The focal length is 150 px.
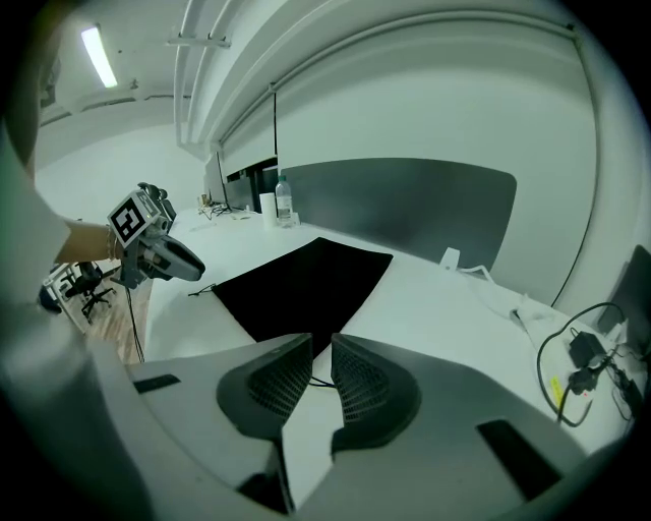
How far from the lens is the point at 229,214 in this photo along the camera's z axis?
107.2 centimetres

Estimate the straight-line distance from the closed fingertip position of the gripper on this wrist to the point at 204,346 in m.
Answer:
0.191

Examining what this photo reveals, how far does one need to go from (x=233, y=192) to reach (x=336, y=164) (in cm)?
114.5

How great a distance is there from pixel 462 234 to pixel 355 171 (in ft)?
1.082

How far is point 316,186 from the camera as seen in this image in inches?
21.13

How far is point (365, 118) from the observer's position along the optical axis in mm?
536

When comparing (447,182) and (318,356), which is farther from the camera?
(447,182)

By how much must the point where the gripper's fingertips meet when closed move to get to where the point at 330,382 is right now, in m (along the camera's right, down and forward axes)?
(0.012, 0.083, 0.038)

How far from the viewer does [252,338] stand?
19.0 centimetres

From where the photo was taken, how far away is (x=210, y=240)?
1.814 ft

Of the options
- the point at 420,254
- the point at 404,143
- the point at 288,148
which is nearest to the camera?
the point at 420,254

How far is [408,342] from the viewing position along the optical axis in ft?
0.592

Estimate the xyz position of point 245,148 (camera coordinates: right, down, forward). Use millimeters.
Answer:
(-881, -1228, 1366)

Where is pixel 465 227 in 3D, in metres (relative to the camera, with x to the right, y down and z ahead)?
(0.316, -0.073, 0.274)

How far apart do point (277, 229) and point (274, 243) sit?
0.166 metres

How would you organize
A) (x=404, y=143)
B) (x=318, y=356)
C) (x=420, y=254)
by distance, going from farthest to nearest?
(x=404, y=143)
(x=420, y=254)
(x=318, y=356)

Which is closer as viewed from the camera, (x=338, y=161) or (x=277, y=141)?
(x=338, y=161)

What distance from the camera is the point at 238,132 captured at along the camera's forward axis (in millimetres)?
1384

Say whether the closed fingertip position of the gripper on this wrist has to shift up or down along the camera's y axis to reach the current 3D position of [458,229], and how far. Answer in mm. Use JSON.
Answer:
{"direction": "up", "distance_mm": 122}

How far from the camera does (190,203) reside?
2.310m

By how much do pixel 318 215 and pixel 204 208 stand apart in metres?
1.818

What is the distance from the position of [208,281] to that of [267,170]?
5.227ft

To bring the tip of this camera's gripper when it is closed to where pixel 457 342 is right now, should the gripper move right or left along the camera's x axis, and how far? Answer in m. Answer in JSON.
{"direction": "right", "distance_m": 0.197}

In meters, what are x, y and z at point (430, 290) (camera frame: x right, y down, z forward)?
(0.210, 0.062, 0.270)

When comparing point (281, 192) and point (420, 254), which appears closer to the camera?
point (420, 254)

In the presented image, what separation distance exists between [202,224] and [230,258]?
2.346 ft

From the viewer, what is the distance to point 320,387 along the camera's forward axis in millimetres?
139
